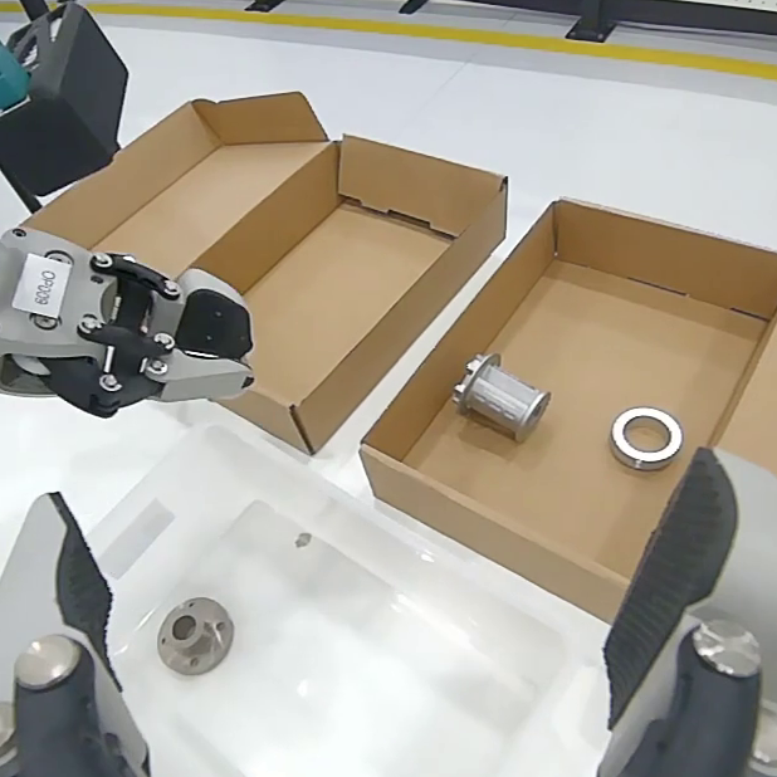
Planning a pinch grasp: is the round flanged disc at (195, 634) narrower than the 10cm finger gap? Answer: Yes
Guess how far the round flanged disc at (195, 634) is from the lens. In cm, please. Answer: 41.9
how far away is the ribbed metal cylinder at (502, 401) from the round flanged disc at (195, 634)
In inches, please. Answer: 10.5
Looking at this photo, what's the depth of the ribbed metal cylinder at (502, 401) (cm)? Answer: 44.7
